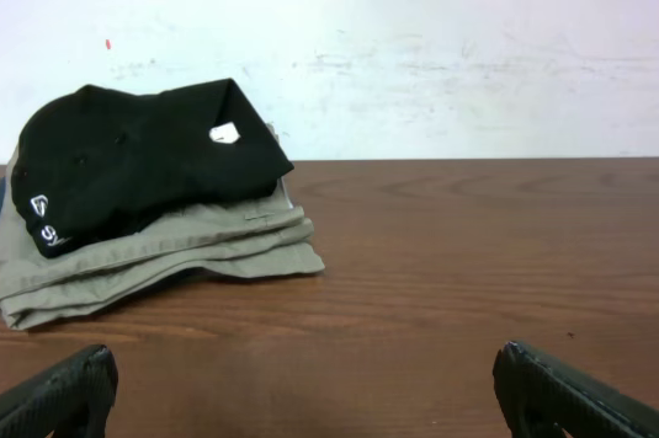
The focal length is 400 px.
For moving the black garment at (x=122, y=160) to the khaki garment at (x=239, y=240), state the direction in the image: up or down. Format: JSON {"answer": "down"}
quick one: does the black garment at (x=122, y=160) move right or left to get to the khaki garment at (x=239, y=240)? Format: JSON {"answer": "right"}
